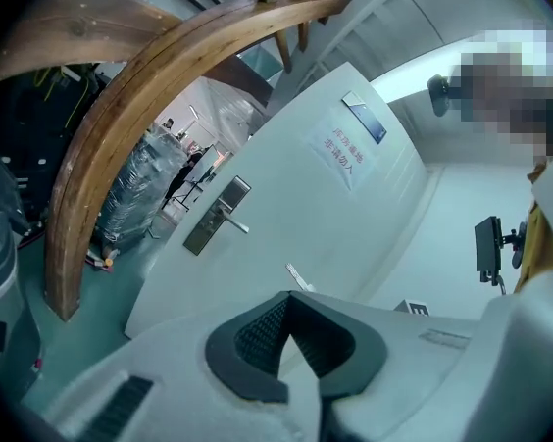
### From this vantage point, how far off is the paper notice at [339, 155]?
0.557 meters

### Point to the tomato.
no tomato in this image

